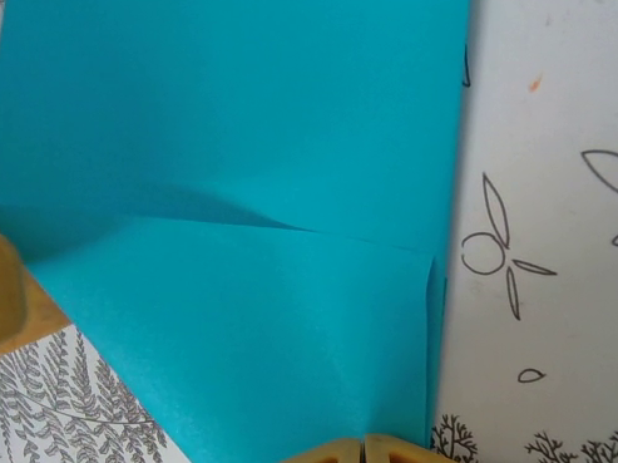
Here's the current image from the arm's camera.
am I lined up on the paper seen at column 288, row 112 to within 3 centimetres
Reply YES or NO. NO
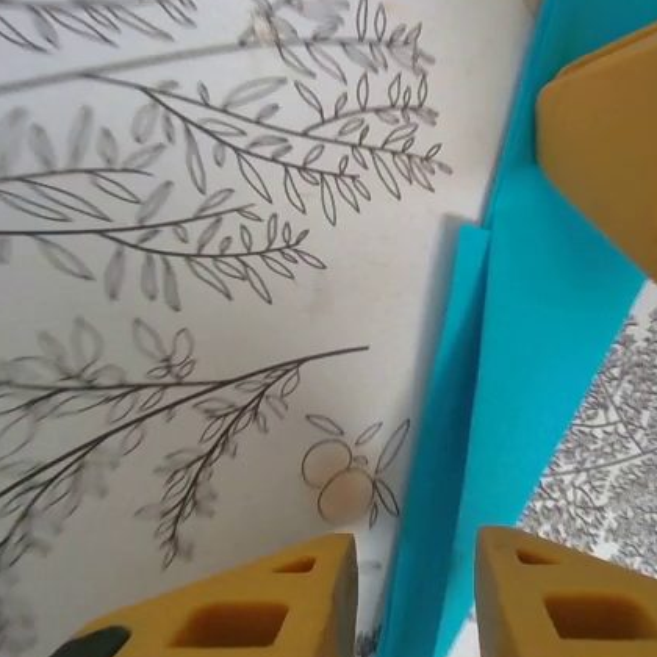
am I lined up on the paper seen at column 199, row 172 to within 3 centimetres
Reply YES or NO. NO
